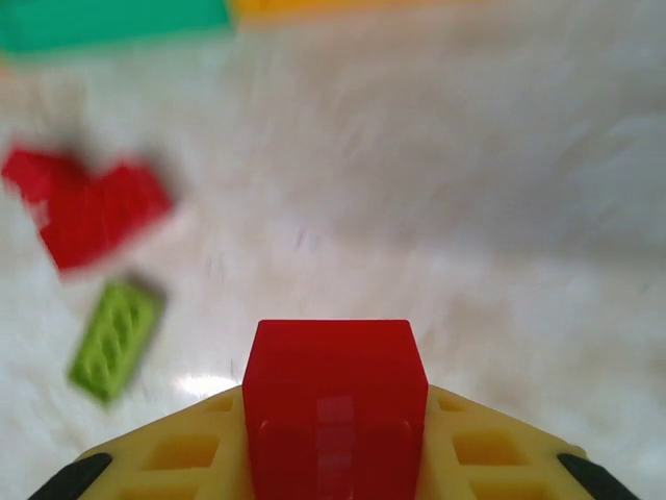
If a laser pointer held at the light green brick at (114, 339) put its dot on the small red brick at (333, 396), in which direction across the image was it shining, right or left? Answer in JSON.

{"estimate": "right"}

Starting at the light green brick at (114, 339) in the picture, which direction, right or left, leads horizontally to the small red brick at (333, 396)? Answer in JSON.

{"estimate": "right"}

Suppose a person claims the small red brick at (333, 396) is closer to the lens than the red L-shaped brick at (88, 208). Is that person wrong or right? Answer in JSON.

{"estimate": "right"}

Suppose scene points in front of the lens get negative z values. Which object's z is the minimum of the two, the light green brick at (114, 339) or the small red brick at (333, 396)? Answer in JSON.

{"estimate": "the light green brick"}

